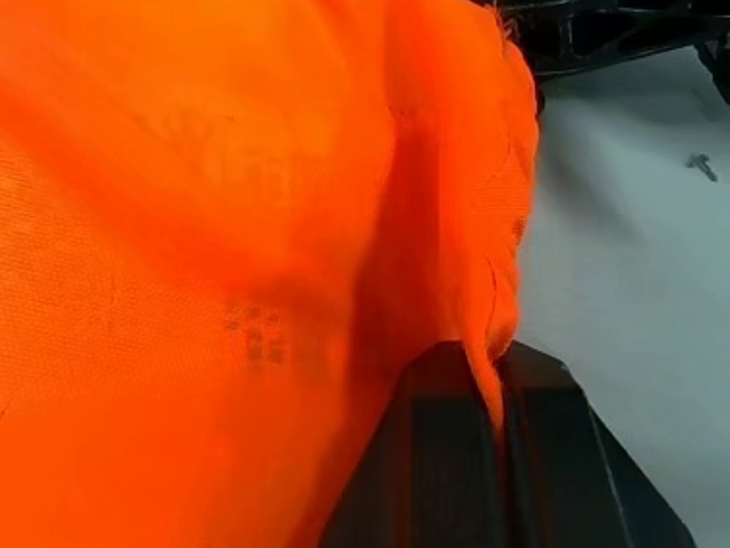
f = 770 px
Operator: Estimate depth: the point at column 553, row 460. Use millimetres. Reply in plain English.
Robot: Somewhere near 65 mm.
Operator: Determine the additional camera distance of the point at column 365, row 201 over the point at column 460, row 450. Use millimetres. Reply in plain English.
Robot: 41 mm.
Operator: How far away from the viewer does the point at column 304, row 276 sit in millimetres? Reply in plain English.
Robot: Approximately 103 mm.
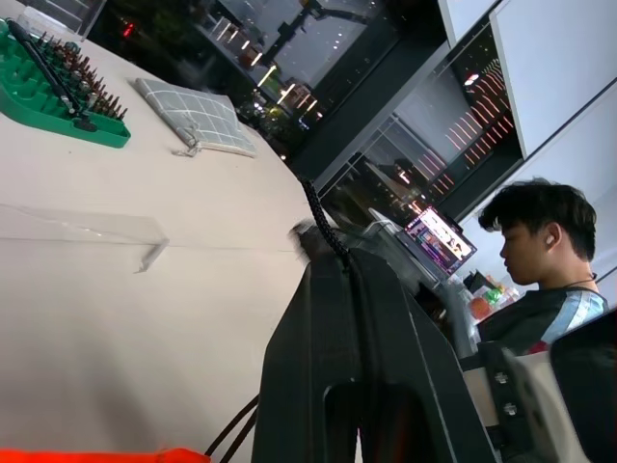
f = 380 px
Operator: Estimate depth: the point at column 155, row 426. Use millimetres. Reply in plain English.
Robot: Somewhere near 174 mm.
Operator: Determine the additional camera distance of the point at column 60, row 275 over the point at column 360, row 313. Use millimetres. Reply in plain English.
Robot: 131 mm.
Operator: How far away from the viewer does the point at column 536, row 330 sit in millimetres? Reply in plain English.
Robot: Approximately 757 mm.
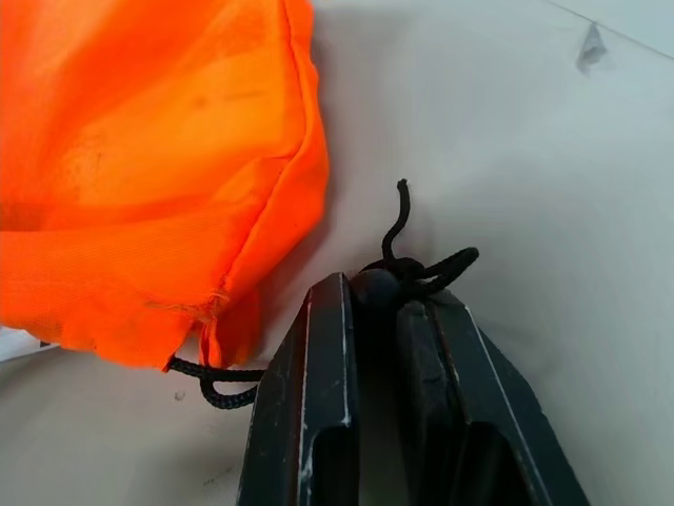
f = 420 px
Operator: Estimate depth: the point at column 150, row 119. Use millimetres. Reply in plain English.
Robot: Somewhere near 132 mm.
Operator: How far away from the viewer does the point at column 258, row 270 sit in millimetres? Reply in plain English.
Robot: Approximately 90 mm.
